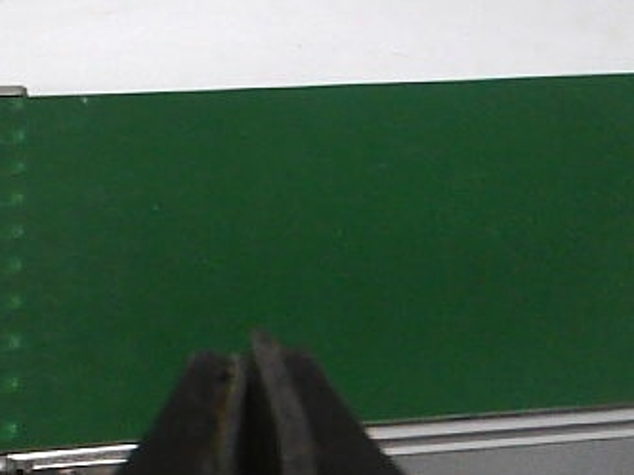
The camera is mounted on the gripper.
Q: Guess how far point x=50, y=413 is from the lens. Measure in centimetres. Reply in plain English.
A: Approximately 28.0 centimeters.
Q: Guess how far point x=604, y=390 is from the lens. Measure in centimetres. Reply in plain English.
A: Approximately 31.4 centimeters.
Q: Guess how far point x=123, y=321 is from the lens. Measure in centimetres. Reply in plain English.
A: Approximately 30.3 centimeters.
